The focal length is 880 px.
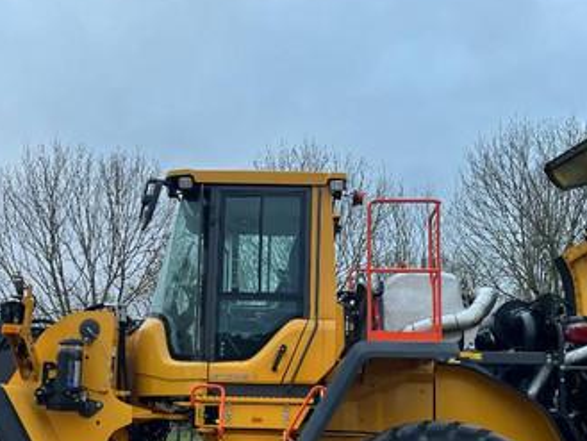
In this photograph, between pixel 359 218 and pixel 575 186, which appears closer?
pixel 575 186

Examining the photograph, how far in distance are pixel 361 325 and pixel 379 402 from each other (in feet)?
1.83

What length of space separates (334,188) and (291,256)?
0.57 meters

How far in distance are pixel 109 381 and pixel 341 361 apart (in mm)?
1607

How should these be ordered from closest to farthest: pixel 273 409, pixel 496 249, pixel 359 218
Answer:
pixel 273 409
pixel 359 218
pixel 496 249

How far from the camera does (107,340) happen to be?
6038 mm

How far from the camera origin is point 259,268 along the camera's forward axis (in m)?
6.14

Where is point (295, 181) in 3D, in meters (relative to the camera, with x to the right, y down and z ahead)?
(0.01, -0.27, 6.24)

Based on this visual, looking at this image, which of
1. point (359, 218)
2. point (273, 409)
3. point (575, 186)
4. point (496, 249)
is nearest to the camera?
point (273, 409)

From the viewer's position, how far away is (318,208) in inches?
243

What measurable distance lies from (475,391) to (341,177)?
5.75 feet

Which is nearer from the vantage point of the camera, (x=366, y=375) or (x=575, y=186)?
(x=366, y=375)

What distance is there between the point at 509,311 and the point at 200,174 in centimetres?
246

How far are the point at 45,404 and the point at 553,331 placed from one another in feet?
11.7

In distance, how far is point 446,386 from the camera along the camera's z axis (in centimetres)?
605

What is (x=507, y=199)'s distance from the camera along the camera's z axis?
20755 millimetres

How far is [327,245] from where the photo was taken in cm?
610

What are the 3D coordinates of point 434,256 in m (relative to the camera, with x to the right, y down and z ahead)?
(0.93, 0.24, 5.82)

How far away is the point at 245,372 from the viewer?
5.94 m

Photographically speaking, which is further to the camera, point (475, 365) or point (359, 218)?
point (359, 218)

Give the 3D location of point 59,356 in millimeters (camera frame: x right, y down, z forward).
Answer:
(-1539, 893, 5730)

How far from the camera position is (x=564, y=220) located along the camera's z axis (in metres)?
19.7

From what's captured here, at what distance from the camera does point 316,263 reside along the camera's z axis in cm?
607
